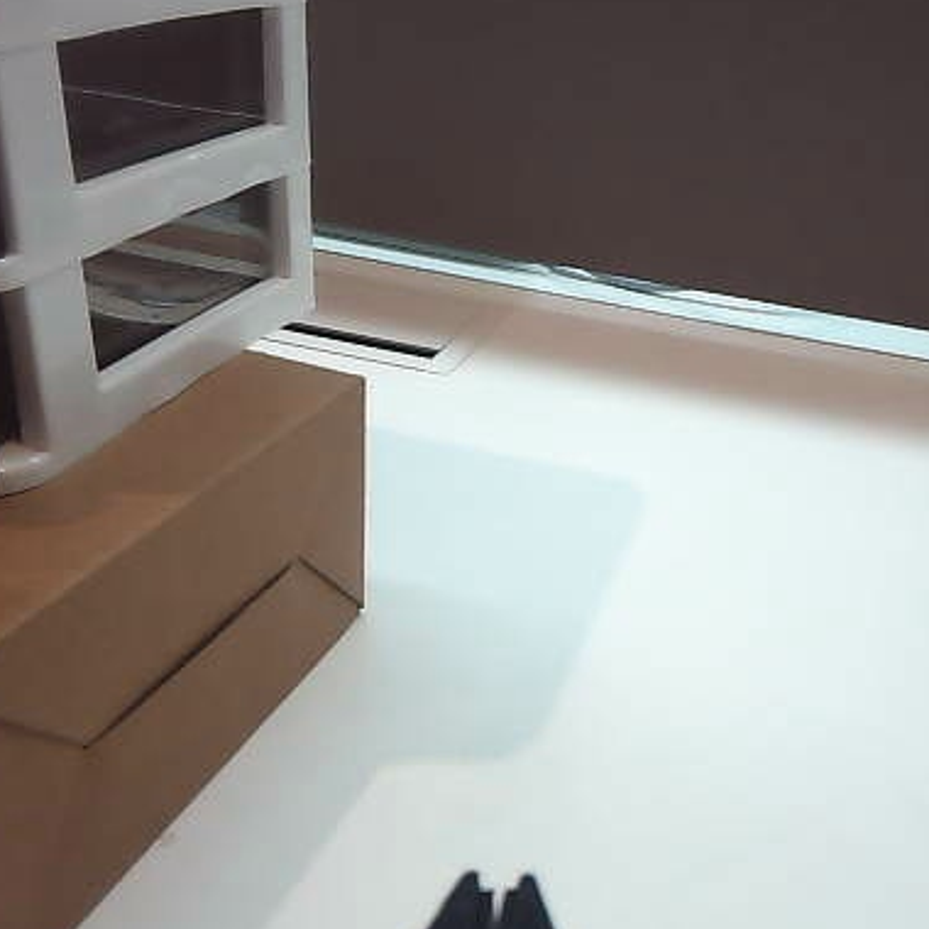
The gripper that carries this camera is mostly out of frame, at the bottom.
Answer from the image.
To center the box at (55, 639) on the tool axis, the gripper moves 109 mm to the left and 68 mm down.
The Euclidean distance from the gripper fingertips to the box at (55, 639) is 175 mm.
